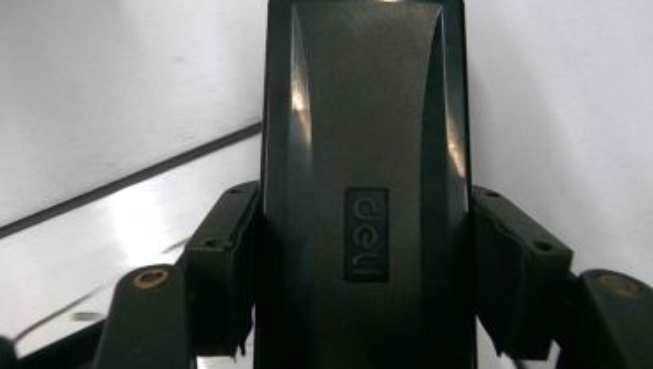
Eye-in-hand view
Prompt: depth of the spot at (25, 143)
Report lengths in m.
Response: about 0.120 m

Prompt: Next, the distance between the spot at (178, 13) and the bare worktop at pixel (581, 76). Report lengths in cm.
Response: about 13.8 cm

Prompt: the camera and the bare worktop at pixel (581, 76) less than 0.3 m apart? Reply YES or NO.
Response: YES

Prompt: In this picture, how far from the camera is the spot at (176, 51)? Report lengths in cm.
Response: about 12.5 cm

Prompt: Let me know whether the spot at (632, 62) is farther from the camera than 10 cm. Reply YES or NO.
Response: YES

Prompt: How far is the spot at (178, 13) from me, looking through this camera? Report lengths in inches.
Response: about 5.0 in

